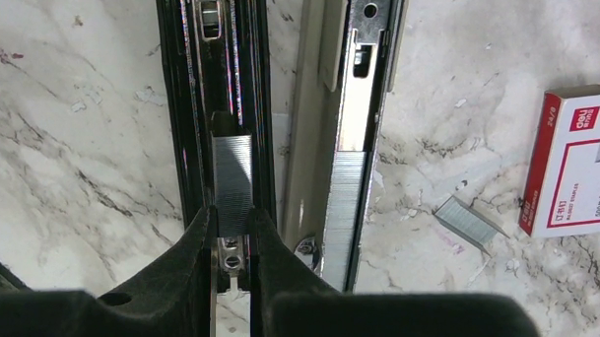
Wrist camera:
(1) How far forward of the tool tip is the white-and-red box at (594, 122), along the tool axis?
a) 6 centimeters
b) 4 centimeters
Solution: b)
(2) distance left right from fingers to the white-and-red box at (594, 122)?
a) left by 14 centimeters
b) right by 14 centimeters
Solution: b)
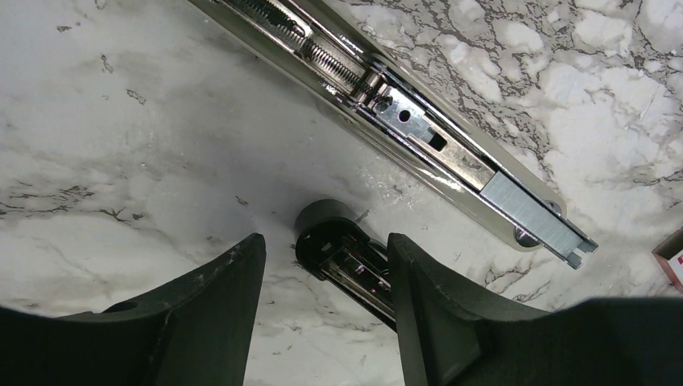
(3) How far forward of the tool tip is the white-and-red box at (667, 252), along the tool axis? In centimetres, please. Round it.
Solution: 4 centimeters
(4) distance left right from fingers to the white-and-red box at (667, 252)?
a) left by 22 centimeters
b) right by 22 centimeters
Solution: b)
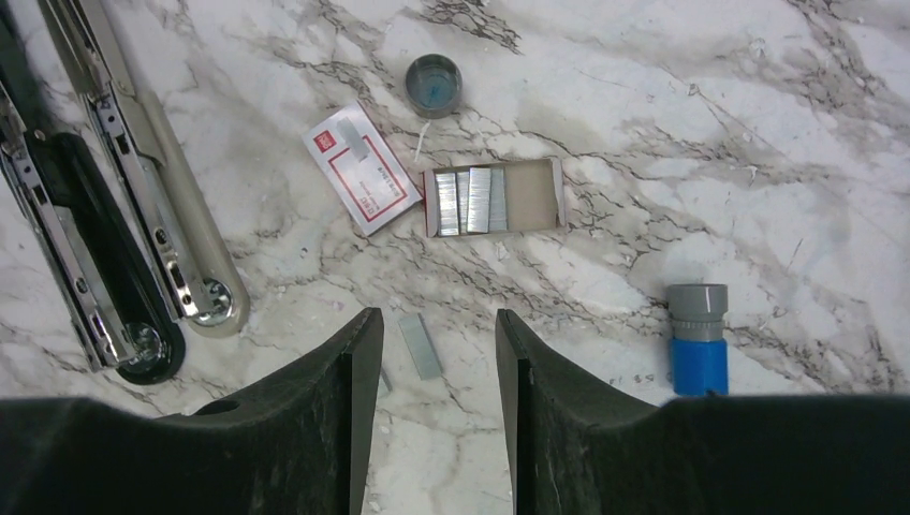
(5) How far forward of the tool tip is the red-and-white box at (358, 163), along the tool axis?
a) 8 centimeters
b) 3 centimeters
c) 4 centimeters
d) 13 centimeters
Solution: d)
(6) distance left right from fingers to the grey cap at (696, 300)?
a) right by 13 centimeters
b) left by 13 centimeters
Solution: a)
